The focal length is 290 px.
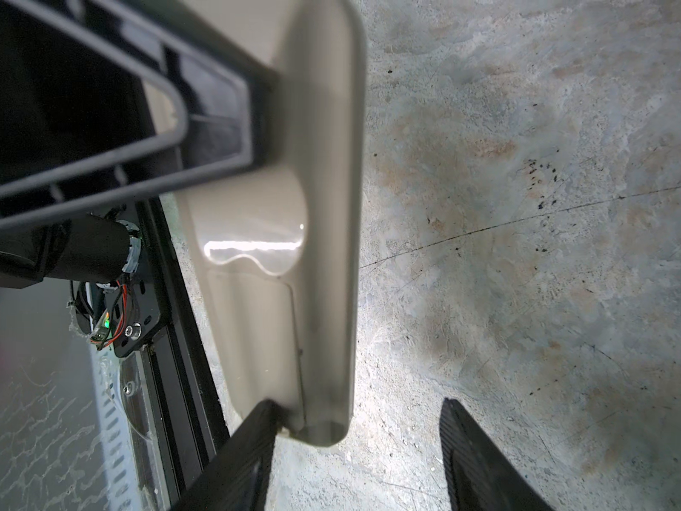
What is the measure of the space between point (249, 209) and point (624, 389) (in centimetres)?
19.0

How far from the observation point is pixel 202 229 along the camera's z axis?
0.237ft

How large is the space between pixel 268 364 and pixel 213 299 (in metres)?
0.024

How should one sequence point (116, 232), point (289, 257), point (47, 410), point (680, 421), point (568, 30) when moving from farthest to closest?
1. point (47, 410)
2. point (116, 232)
3. point (568, 30)
4. point (680, 421)
5. point (289, 257)

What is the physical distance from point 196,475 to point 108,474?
107 millimetres

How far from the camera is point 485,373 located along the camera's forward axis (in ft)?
0.536

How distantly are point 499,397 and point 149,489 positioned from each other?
287mm

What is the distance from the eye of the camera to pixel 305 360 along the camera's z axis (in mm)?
82

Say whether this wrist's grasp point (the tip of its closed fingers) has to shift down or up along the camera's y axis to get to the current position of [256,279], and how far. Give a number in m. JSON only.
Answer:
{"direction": "up", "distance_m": 0.044}

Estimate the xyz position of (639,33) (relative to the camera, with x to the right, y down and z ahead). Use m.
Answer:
(0.183, -0.128, 0.163)

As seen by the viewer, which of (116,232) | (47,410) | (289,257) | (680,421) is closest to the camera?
(289,257)

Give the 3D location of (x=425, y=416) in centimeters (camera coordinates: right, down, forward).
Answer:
(5.2, 9.1, 17.2)

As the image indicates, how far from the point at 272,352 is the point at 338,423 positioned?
0.038 meters

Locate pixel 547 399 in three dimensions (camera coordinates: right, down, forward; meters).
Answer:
(0.111, 0.072, 0.148)

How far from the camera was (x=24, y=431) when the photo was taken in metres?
0.350

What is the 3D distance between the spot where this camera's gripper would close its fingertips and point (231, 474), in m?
0.041

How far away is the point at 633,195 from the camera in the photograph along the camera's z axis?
5.86 inches

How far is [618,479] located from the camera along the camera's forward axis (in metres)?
0.130

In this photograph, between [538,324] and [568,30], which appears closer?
[538,324]

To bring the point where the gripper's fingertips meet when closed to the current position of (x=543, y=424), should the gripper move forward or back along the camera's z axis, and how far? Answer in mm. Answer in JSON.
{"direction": "forward", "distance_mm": 52}

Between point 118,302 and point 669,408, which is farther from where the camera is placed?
point 118,302

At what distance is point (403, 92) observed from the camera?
22.7 cm

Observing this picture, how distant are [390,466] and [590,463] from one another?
0.103 metres

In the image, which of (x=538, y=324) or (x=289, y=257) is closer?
(x=289, y=257)

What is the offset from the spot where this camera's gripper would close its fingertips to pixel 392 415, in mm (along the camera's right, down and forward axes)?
(29, 45, 86)

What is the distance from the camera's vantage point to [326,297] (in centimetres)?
7.4

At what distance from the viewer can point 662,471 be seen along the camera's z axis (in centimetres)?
12.4
